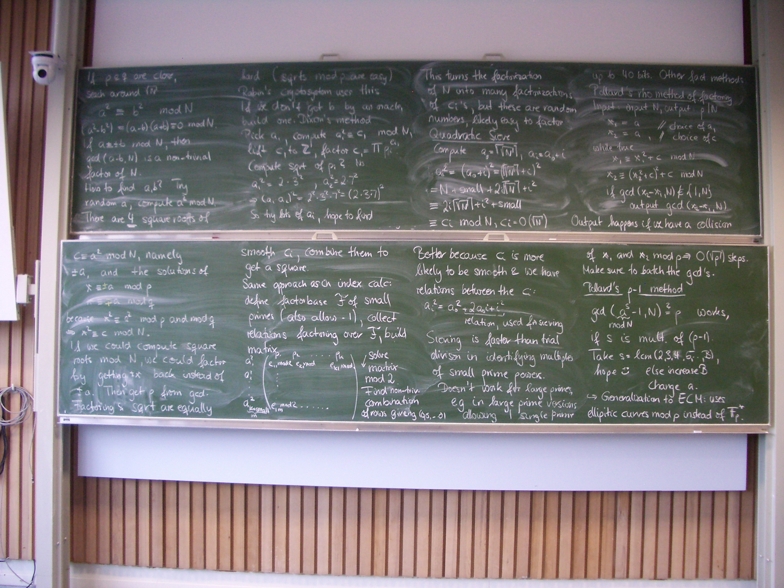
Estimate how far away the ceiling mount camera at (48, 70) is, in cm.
433.0
